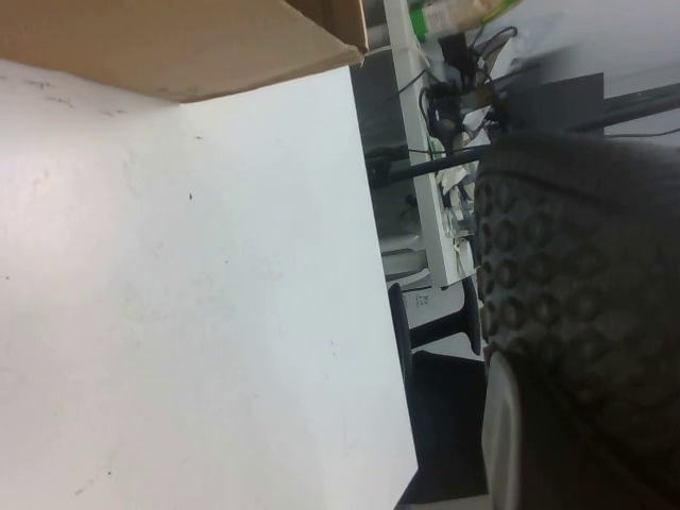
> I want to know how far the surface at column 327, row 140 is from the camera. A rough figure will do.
677 mm
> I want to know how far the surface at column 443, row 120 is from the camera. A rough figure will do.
1453 mm
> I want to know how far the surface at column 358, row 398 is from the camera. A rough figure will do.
639 mm
